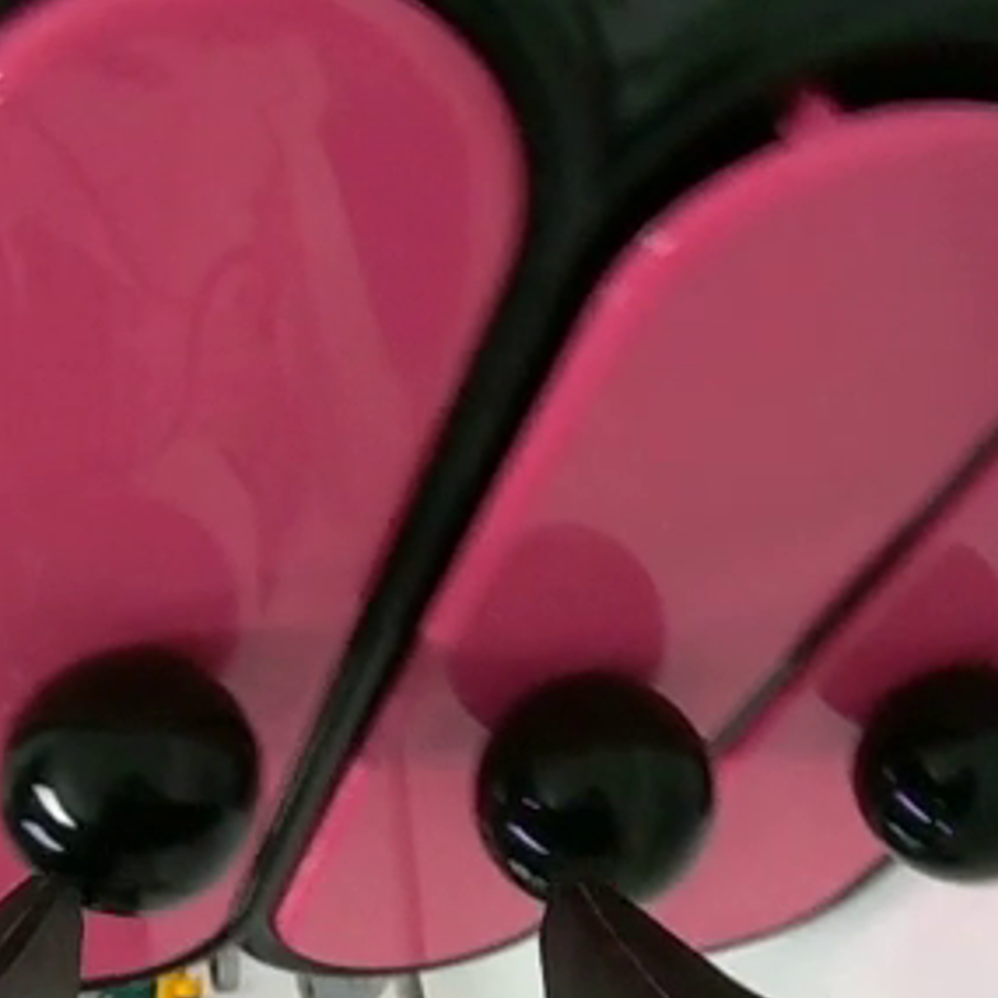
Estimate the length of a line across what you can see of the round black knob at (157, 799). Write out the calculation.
Real size: about 2.8 cm
Edge pixels: (34, 705), (231, 856)
Apparent size = sqrt((231 - 34)^2 + (856 - 705)^2) = 248 px
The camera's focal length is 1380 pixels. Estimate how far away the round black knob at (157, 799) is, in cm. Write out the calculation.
Depth = focal length * real size / apparent size = 1380 * 2.8 / 248 = 15.6 cm
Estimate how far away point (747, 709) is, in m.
0.191
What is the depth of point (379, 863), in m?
0.212
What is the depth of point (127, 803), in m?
0.150
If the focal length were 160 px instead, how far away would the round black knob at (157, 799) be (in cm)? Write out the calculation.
Depth = focal length * real size / apparent size = 160 * 2.8 / 248 = 1.8 cm
